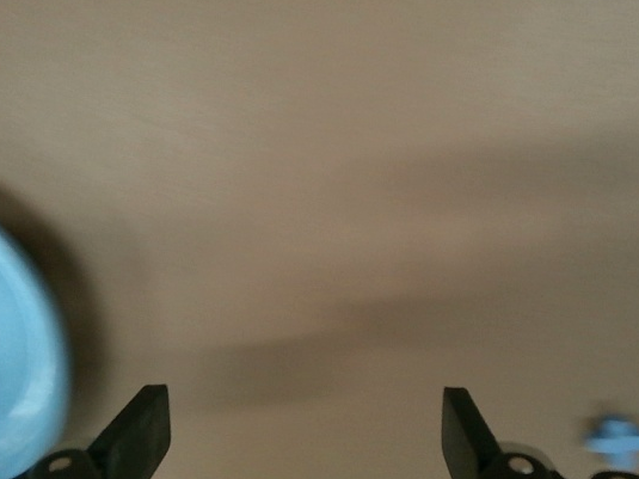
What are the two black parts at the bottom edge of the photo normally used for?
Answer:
Gripping and holding objects
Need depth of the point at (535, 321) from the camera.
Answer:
23.6 cm
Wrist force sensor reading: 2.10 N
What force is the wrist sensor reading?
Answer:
2.10 N
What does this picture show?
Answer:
It shows a blurry close view of a mostly bare brownish surface, with black gripper fingers at the bottom and blue objects at the left and lower right edges.
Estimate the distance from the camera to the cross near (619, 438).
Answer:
23.7 cm
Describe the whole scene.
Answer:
A plain tan-brown surface fills most of the view, with soft, blurry shadows across it. Part of a round light blue object shows at the left edge, and a small blue cross-shaped object sits near the bottom right corner. Two black gripper fingers reach in from the bottom.
